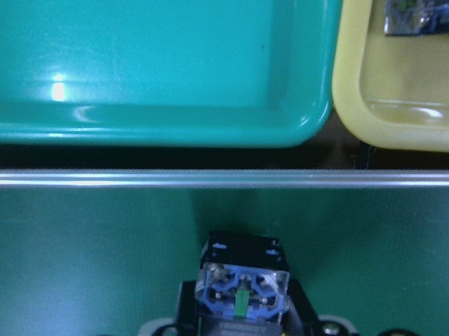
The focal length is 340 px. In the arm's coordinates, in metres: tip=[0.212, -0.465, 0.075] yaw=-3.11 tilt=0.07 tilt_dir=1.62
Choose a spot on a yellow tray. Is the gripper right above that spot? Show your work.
Yellow tray: pixel (390, 83)
Going straight down, the gripper lands at: (239, 300)
Error right in the picture ≈ 0.097 m
Error up in the picture ≈ 0.102 m
Picture right, in the arm's axes = (cos(yaw), sin(yaw)) = (cos(-3.11), sin(-3.11)) = (-1.000, -0.032)
Picture up, in the arm's axes = (-sin(yaw), cos(yaw)) = (0.032, -1.000)
Move = error right * picture right + error up * picture up = 0.097 * (-1.000, -0.032) + 0.102 * (0.032, -1.000) = (-0.094, -0.105) m
Target = tip + move = (0.212, -0.465) + (-0.094, -0.105) = (0.118, -0.570) m
Length of the move = sqrt((-0.094)^2 + (-0.105)^2) = 0.141 m
Lined up (within 0.02 m)? 0.141 >= 0.02, so no
